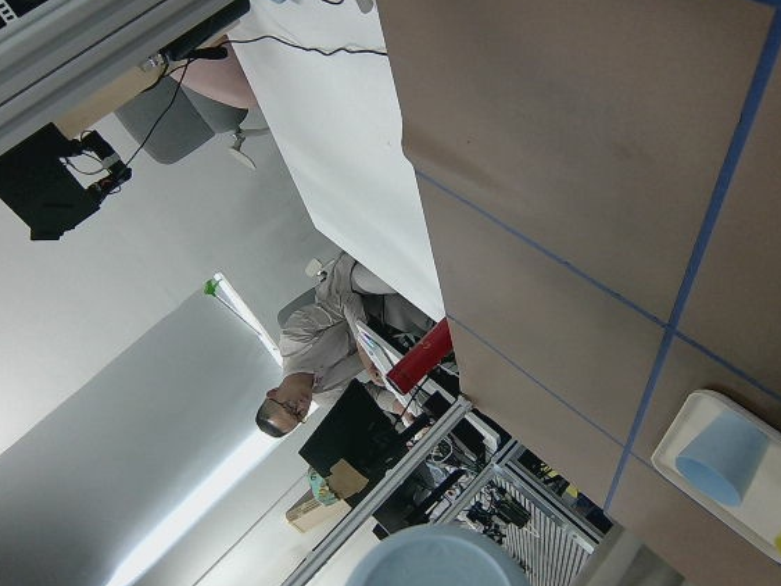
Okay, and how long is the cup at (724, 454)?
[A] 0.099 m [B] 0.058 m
A
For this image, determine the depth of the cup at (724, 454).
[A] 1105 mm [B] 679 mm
B
